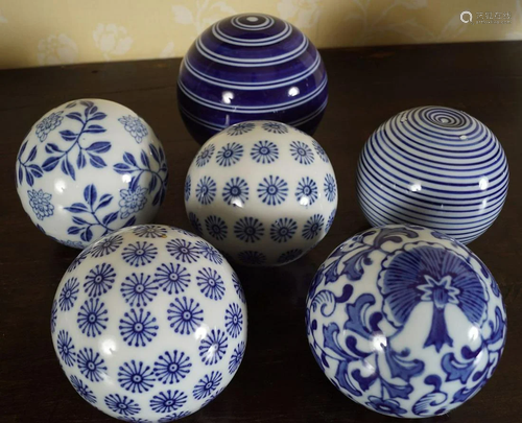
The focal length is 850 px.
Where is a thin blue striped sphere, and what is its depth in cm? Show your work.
Location: (433, 172)
Opposite edges: (358, 164), (507, 182)
Size in pixels = √((507 − 358)² + (182 − 164)²) = 150 px
True size ≈ 9.5 cm
Distance = focal length × true size / size in pixels = 850 × 9.5 / 150 = 53.8 cm
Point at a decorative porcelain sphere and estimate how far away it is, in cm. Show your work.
Location: (406, 321)
Opposite edges: (316, 277), (496, 365)
Size in pixels = √((496 − 316)² + (365 − 277)²) = 200 px
True size ≈ 10.5 cm
Distance = focal length × true size / size in pixels = 850 × 10.5 / 200 = 44.6 cm
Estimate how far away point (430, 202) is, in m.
0.530
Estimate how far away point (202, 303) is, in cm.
44.9
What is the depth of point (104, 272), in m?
0.450
